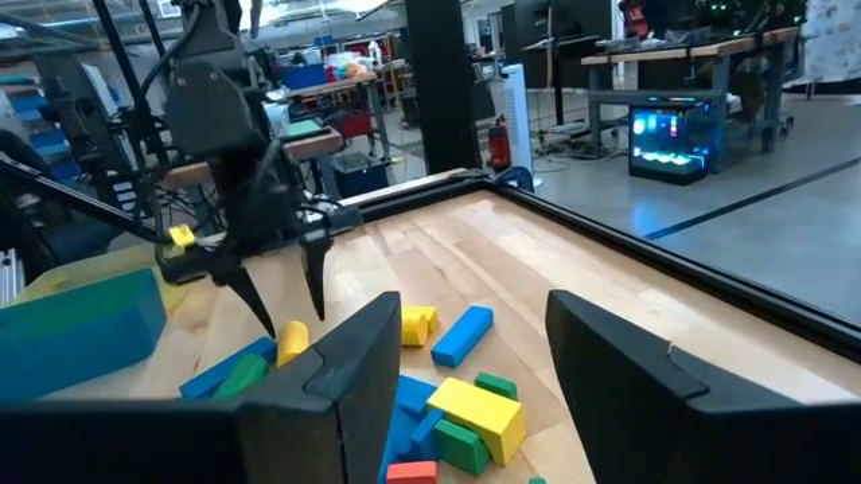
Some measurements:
1. how much left or right till im lined up with the green block at pixel (494,383)
A: 3.6 cm left B: 3.6 cm right
B: 3.6 cm right
2. Estimate depth: the green block at pixel (494,383).
A: 31.2 cm B: 48.0 cm
A: 31.2 cm
3. Calculate the gripper-frame translation, excluding approach, that aligns the gripper with the long blue block at pixel (198,389).
A: 21.8 cm right; 20.4 cm down B: 21.8 cm left; 20.4 cm down C: 21.8 cm left; 20.4 cm up D: 21.8 cm right; 20.4 cm up
B: 21.8 cm left; 20.4 cm down
4. Determine, in the wrist camera frame, whether the TCP must shift up or down to point straight at the green block at pixel (494,383).
A: up B: down
B: down
5. Along the gripper's forward direction, how far do the fingertips have left to the long blue block at pixel (198,389)?
A: 9.5 cm B: 22.3 cm C: 14.5 cm
B: 22.3 cm
